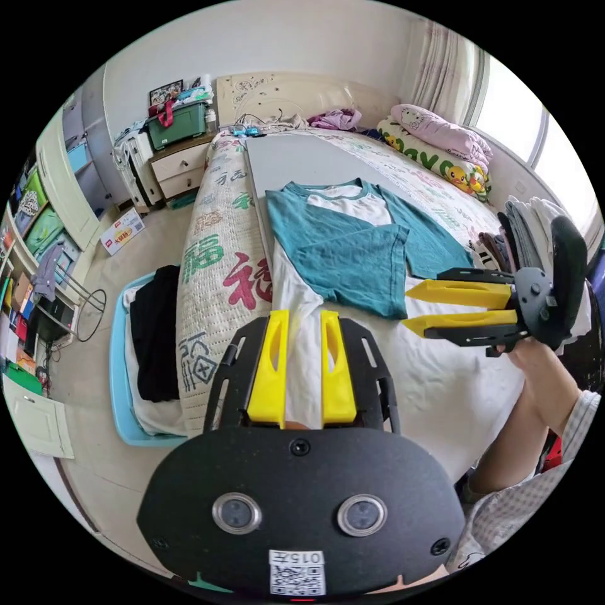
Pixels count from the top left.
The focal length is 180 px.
Operator: Would you say the spot at pixel column 374, row 220 lies more than 5in from where the camera is?
Robot: Yes
Operator: Would you say the spot at pixel column 433, row 413 lies more than 10in from where the camera is?
Robot: No
Operator: Would you say the spot at pixel column 213, row 300 lies more than 5in from where the camera is?
Robot: Yes
Operator: Would you say the spot at pixel column 275, row 395 lies more than 6.5in from where the camera is?
Robot: No
